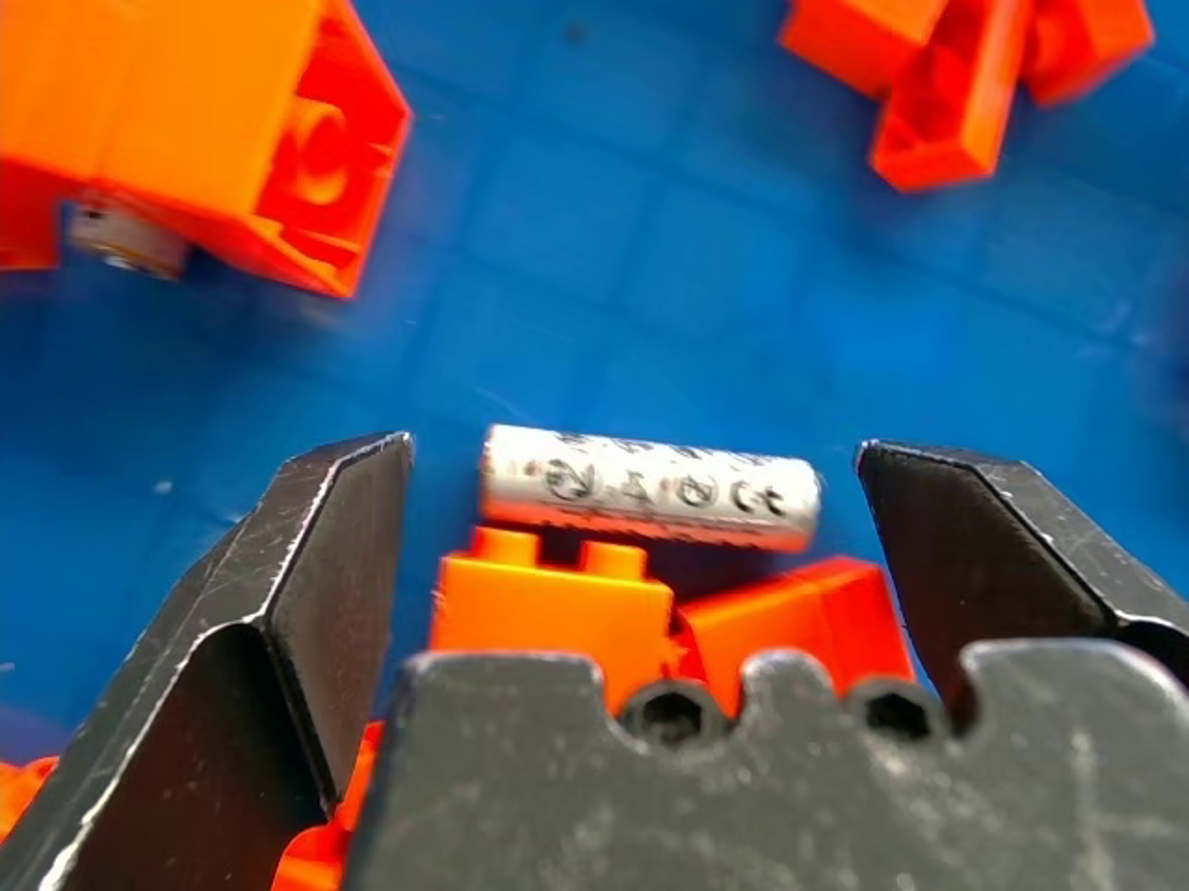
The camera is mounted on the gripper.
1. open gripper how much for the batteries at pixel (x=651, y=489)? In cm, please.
1.4
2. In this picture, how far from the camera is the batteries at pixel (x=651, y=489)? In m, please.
0.106
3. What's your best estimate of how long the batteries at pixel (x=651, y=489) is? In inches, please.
1.9
